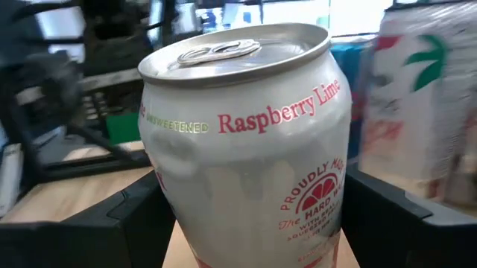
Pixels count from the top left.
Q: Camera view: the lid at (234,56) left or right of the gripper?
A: Left
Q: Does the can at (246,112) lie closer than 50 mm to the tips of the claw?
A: No
